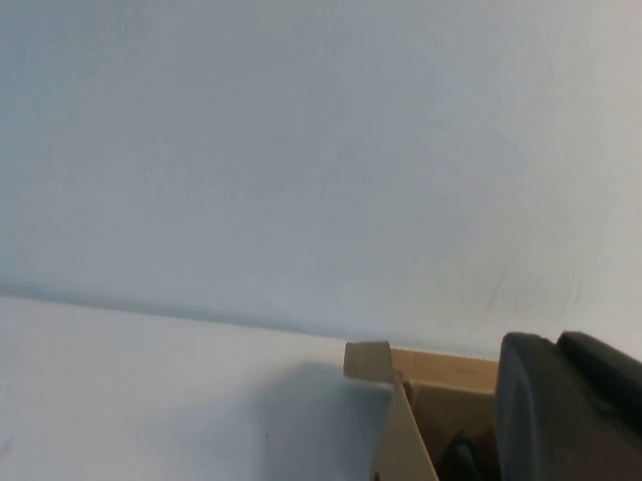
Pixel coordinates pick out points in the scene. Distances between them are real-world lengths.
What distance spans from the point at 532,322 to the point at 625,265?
14.8 centimetres

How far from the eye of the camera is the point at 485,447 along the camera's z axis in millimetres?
576

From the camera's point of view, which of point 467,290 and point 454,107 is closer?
point 454,107

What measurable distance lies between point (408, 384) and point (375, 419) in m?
0.178

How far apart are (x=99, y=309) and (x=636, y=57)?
738 mm

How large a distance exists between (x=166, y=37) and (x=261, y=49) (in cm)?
10.4

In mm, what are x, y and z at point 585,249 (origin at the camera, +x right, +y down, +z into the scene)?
(362, -7, 830)

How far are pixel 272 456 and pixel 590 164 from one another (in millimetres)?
528

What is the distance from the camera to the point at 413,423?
484 millimetres

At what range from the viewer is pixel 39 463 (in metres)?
0.552

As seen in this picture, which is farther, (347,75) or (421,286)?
(421,286)

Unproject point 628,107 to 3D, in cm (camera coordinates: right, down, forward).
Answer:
(37.9, -17.9, 75.0)

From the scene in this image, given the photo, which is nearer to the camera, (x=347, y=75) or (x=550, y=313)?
(x=347, y=75)

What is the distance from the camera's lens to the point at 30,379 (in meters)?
0.659

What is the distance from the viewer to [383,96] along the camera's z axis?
2.332 ft

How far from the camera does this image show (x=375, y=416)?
720 millimetres

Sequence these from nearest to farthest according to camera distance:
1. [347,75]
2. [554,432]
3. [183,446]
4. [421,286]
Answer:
[554,432] < [183,446] < [347,75] < [421,286]

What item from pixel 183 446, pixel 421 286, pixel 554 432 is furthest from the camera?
pixel 421 286

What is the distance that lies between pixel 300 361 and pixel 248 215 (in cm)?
20.4

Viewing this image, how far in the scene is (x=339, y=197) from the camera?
76.0 centimetres

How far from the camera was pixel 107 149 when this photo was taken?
0.718m

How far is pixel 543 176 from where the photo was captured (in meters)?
0.776

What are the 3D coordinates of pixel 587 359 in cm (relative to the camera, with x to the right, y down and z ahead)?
(4.3, 1.7, 9.7)
